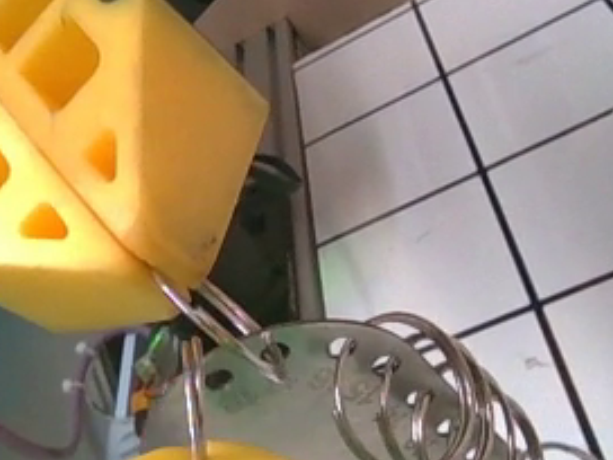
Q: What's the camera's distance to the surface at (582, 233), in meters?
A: I'd estimate 0.420 meters.
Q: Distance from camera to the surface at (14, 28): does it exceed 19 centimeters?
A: No
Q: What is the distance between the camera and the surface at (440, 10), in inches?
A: I'd estimate 24.2 inches.
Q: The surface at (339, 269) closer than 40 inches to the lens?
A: Yes
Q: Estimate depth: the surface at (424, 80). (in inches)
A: Roughly 22.3 inches from the viewpoint.
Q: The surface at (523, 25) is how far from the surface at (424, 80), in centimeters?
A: It's about 6.6 centimeters.
